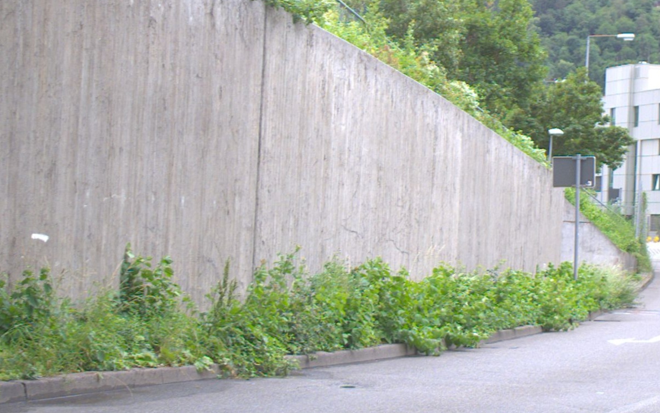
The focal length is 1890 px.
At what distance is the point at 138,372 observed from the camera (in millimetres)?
14396

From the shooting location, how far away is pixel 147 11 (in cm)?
1716

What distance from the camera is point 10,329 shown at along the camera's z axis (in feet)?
48.6

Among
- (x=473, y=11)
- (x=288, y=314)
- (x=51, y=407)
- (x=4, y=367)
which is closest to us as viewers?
(x=4, y=367)

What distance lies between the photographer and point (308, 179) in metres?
21.2

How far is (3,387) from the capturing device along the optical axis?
12.4 meters

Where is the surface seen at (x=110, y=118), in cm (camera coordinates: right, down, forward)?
(-194, -77, 1667)

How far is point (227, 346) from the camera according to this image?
16076 millimetres

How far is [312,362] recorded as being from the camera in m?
16.9

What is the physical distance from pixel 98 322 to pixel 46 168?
4.68 feet

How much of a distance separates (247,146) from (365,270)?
11.5 feet

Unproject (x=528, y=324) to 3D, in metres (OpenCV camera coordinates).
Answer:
(2.70, 1.58, 25.80)

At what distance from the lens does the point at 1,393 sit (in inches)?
478

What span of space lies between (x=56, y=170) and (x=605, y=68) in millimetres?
62962

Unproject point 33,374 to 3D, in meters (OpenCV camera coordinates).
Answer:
(-2.13, 1.20, 13.62)

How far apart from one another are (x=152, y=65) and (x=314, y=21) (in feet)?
13.3

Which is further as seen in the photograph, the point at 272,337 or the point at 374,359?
the point at 374,359

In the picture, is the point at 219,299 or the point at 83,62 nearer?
the point at 83,62

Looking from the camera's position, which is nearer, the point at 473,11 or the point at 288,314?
the point at 288,314

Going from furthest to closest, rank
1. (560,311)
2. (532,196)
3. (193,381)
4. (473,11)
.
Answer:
(473,11) > (532,196) > (560,311) > (193,381)

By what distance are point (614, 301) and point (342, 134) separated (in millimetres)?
16142

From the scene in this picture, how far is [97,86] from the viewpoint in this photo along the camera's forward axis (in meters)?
16.4

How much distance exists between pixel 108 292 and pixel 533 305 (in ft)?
36.0
